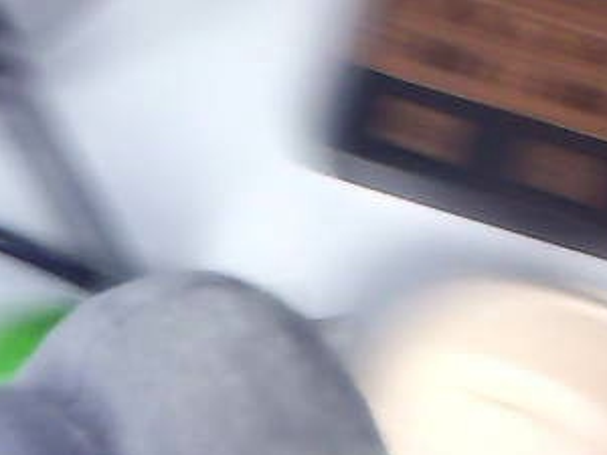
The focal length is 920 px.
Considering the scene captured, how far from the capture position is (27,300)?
0.27m

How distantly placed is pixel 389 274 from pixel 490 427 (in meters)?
0.06

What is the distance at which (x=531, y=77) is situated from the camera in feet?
0.89

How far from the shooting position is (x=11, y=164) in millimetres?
277

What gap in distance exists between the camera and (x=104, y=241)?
0.913ft

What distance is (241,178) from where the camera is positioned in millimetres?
287

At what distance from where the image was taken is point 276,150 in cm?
29.0

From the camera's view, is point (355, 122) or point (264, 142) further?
point (264, 142)

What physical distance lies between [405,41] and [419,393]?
10.7 centimetres

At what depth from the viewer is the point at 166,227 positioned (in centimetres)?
28.2

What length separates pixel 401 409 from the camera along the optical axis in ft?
0.94

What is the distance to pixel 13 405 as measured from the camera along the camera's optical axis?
10.2 centimetres

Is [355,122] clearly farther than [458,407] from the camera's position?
No

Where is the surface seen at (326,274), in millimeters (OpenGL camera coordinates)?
(7, -15, -287)

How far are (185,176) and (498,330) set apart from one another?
0.343 ft

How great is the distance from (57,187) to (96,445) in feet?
0.60

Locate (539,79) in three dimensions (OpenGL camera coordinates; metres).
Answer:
(0.068, 0.042, -0.271)

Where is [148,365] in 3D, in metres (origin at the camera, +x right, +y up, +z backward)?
(-0.020, -0.018, -0.116)

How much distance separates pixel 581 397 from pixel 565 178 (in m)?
0.07

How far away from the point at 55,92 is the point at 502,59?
13.4 centimetres
